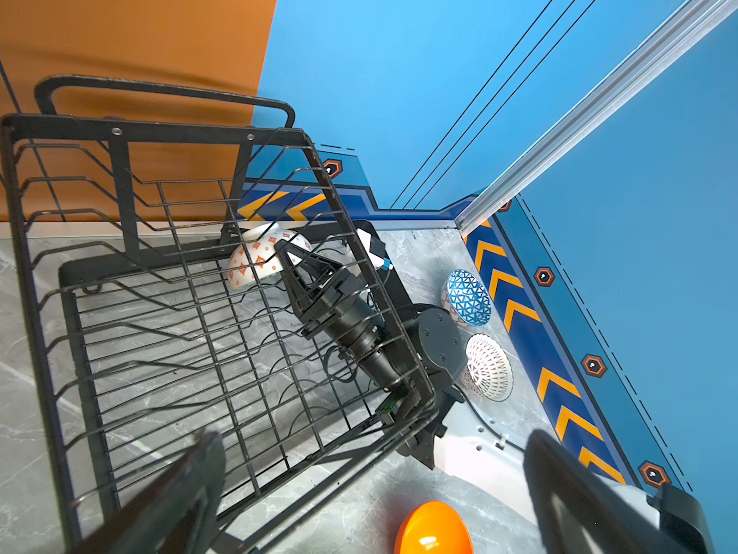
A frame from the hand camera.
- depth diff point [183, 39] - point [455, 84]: -155 millimeters
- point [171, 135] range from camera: 247 millimeters
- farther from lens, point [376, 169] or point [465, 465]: Point [376, 169]
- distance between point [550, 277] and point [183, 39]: 740 millimeters
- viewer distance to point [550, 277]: 692 millimeters
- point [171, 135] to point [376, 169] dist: 358 millimeters
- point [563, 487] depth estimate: 79 millimeters
